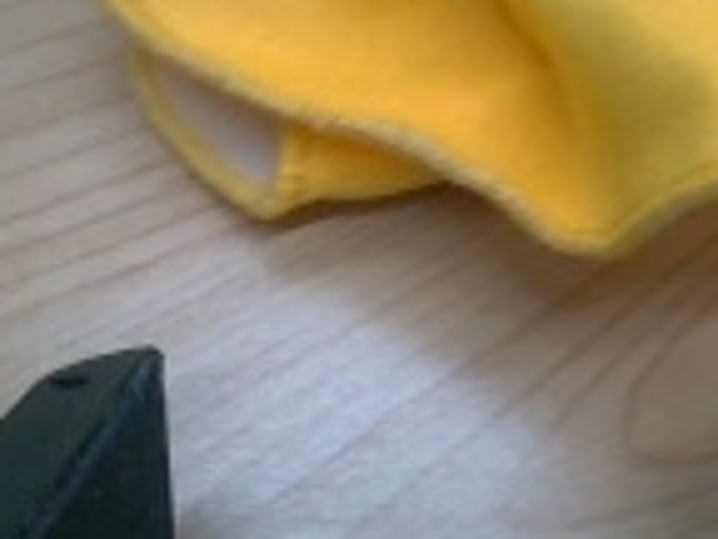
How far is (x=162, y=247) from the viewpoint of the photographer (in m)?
0.127

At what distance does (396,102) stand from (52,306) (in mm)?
44

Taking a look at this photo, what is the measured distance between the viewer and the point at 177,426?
114mm

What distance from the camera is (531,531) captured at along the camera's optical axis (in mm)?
107

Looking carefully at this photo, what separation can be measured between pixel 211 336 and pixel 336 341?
14 mm

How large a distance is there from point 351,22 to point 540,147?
0.028 m

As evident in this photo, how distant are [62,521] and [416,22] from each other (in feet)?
0.242

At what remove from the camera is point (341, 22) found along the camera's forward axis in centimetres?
12.4

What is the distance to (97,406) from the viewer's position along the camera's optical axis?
0.266ft

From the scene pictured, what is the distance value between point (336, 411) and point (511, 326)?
0.072 feet

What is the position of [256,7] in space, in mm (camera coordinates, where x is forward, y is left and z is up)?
(124, 11, 29)

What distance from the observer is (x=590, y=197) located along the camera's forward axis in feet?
0.345

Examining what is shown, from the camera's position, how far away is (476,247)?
12.7 centimetres

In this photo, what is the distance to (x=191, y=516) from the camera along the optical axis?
10.8 centimetres

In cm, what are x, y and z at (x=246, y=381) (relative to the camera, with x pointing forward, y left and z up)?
(11.7, 1.2, -1.2)

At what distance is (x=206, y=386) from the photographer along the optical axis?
0.117 metres

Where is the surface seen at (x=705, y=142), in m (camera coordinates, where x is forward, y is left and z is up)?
(0.094, -0.030, 0.011)

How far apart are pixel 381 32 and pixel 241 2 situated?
0.63 inches
